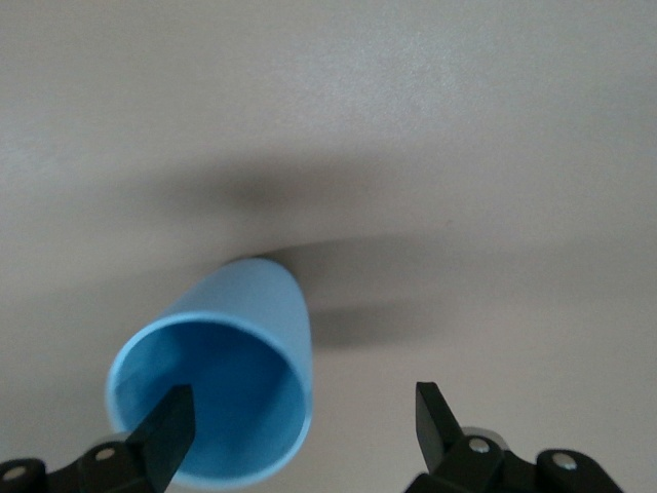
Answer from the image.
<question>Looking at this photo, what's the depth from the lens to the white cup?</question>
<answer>I can't see the white cup here.</answer>
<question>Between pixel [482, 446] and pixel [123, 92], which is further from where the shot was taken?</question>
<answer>pixel [123, 92]</answer>
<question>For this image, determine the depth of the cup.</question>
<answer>about 205 millimetres</answer>
